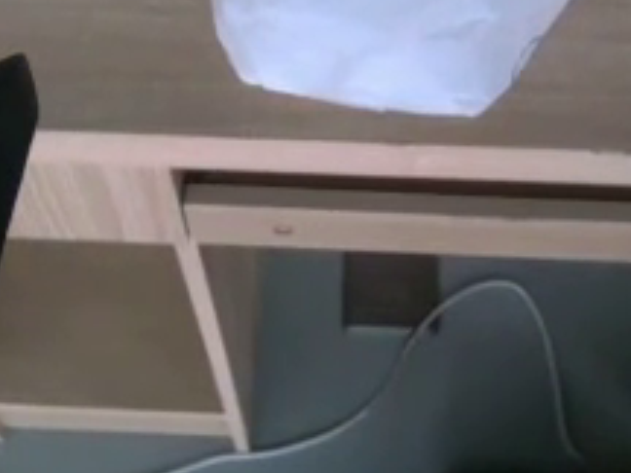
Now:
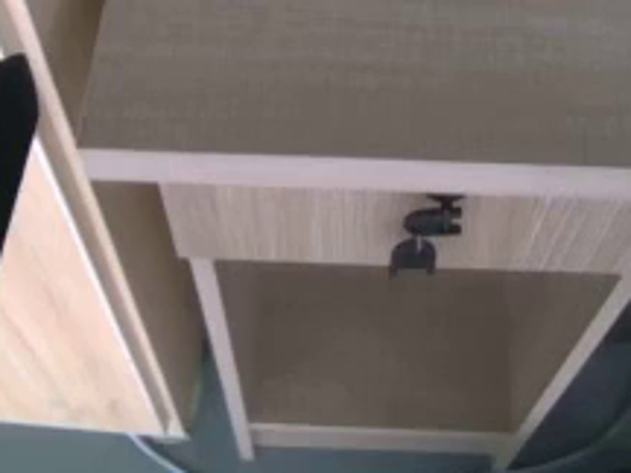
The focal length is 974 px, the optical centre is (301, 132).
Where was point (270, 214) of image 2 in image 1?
out of view
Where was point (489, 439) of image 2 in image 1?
[211, 420]
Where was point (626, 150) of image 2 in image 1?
hidden
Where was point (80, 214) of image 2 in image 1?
out of view
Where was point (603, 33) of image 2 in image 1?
[35, 0]
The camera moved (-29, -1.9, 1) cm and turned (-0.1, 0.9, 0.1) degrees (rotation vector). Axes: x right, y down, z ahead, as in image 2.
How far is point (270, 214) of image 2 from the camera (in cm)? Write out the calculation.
Same point in image 1: out of view, so can't triangulate
Depth by eye: about 50.8 cm
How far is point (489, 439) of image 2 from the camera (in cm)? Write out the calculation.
Same point in image 1: (211, 420)
Lens distortion: small
With the camera's turn undone = (211, 420) rotated by (0.1, -0.9, -0.1) degrees = (196, 419)
Shift in x = 196 - 489 = -293 px
Pixels from centre = 196 - 301 = -105 px
Depth = (focal length * move right - pixels from centre * move ahead) / shift = (974 * (-29) - (-105) * 1) / (-293) = (-28246 - (-105)) / (-293) = -28141 / (-293) = 96.0 cm
